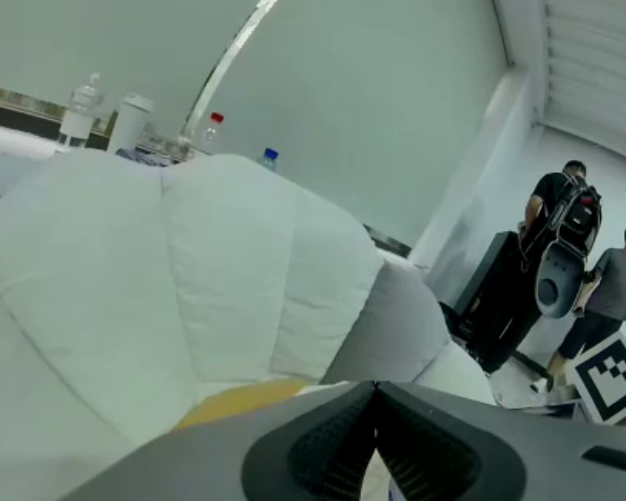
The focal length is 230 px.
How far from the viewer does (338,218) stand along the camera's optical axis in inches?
20.60

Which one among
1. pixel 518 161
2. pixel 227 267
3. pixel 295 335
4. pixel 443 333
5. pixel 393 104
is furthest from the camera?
pixel 518 161

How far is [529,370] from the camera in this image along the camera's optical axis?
1.685 meters

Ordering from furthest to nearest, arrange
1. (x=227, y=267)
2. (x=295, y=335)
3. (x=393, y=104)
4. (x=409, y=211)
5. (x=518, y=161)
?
(x=518, y=161) → (x=409, y=211) → (x=393, y=104) → (x=295, y=335) → (x=227, y=267)

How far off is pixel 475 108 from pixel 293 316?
2217mm

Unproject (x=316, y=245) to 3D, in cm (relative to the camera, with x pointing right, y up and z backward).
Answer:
(0.7, 0.9, -46.2)

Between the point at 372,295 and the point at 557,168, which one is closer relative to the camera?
the point at 372,295

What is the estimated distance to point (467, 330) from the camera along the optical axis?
174.4cm

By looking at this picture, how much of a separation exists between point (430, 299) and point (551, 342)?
2723mm

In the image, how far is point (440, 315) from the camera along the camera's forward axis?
50.4 centimetres

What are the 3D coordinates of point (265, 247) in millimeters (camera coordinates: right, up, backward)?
(-80, 6, -410)

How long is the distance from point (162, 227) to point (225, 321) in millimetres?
162

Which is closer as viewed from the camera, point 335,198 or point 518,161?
point 335,198

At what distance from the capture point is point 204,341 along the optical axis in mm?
334

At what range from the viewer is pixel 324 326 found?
430 mm

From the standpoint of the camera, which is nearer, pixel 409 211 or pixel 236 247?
pixel 236 247

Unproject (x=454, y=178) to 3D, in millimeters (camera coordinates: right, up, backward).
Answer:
(1210, 674, -1777)

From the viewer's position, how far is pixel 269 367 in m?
0.404

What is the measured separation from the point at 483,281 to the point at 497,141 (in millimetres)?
1298

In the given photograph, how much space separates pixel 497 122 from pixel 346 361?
238.4 cm

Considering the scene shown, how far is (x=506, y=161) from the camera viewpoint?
1.854m

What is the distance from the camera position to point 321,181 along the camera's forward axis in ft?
3.644

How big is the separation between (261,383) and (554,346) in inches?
122.01
